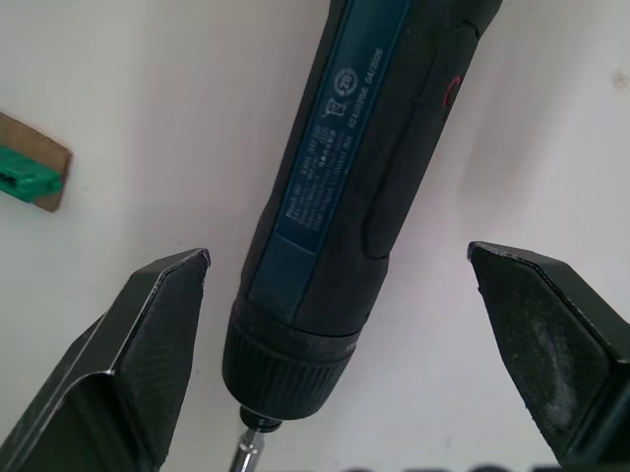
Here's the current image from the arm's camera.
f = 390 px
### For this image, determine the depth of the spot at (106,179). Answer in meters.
0.135 m

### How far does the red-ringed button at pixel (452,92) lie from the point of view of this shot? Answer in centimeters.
9.4 cm

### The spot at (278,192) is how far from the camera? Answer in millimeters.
98 mm

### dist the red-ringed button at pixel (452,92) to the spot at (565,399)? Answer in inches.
2.8 in

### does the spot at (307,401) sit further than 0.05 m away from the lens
yes

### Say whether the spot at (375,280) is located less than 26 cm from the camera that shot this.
yes

